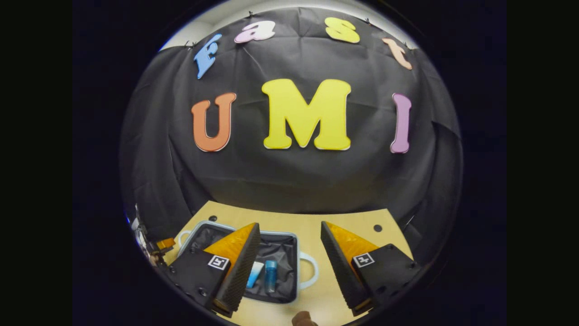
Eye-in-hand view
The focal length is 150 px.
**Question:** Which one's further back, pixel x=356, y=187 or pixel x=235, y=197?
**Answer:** pixel x=235, y=197

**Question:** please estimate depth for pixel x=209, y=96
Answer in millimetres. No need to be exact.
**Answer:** 618 millimeters

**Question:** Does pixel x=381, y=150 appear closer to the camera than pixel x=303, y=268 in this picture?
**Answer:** no

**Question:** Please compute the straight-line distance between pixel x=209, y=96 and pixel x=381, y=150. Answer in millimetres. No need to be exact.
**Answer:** 965 millimeters

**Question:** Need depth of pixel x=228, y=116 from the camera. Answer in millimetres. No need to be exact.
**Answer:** 641 millimeters

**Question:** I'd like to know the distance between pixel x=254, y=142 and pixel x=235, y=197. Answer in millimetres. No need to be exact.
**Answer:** 398 millimeters

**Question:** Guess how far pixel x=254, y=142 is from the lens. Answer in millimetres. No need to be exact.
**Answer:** 669 millimeters

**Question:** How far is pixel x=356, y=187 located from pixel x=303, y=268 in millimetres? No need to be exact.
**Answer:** 496 millimeters

